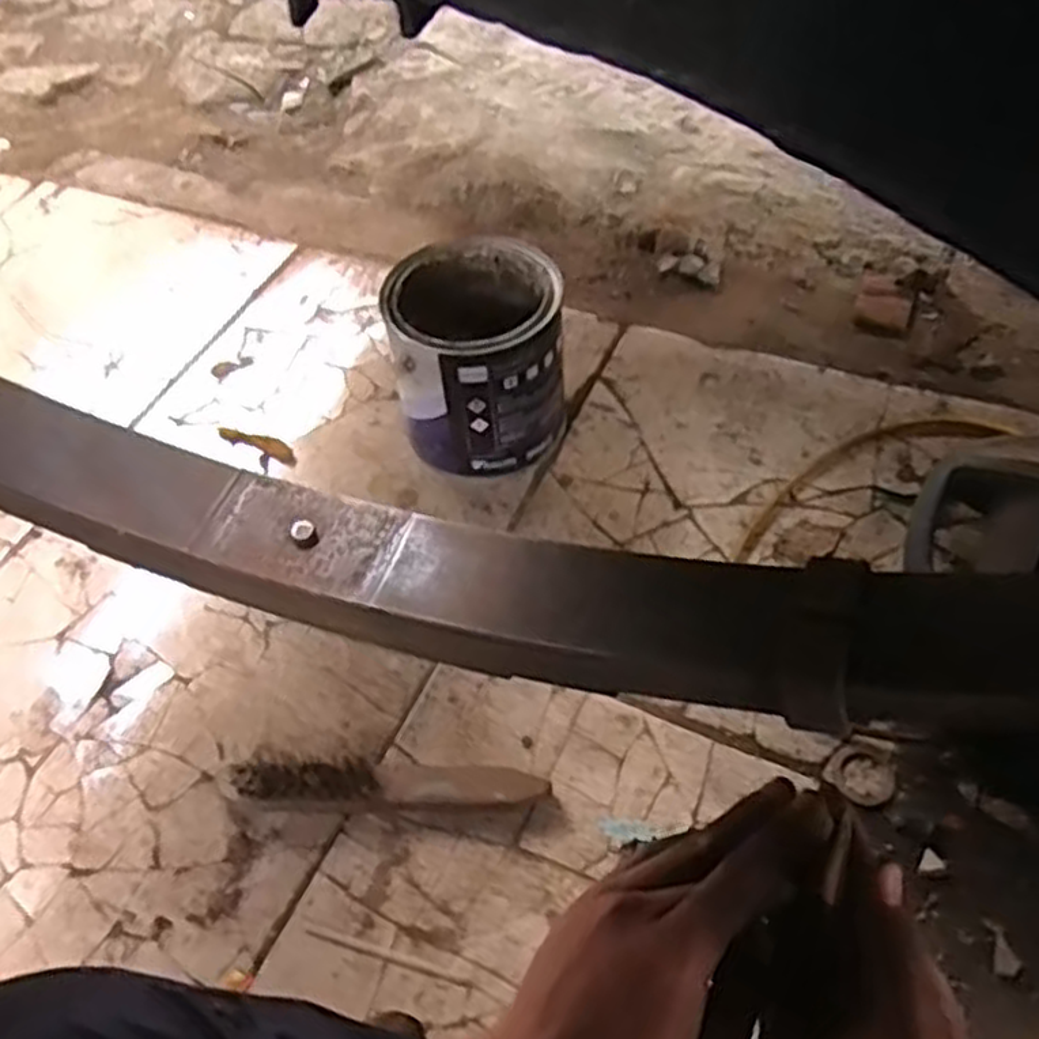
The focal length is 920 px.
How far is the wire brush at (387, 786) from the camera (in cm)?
66.2
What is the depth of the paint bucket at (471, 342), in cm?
82.5
